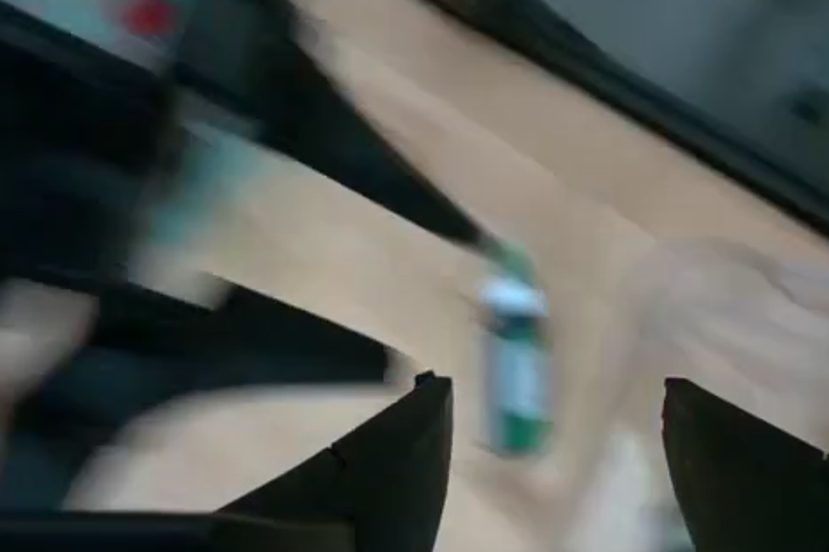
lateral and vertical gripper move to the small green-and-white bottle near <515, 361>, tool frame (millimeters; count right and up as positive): -3, -95
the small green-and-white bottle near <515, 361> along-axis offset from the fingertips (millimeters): 214
